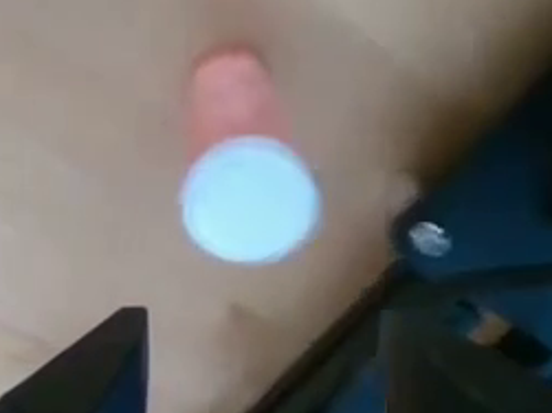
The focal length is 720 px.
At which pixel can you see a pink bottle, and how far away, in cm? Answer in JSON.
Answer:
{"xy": [243, 168], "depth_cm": 13.3}

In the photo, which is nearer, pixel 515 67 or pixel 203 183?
pixel 203 183

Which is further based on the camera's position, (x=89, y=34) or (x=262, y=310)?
(x=262, y=310)

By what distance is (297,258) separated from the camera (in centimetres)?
22.5

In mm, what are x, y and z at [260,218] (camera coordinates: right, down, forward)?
(-3, 2, 139)

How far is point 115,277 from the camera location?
222mm

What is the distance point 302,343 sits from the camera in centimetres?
24.6

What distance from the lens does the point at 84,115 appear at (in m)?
0.190

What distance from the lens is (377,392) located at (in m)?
0.225

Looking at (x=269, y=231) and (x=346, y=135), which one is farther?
(x=346, y=135)

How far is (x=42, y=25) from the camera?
0.175 meters

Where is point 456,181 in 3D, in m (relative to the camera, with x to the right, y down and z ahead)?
(0.045, -0.006, 0.184)

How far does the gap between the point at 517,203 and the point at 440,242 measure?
2.2cm

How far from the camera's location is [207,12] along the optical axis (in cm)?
17.8

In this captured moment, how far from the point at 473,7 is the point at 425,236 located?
0.059m

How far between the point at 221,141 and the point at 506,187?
0.276 ft

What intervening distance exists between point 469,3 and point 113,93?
9.5 cm

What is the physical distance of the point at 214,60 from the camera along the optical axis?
18.4 centimetres
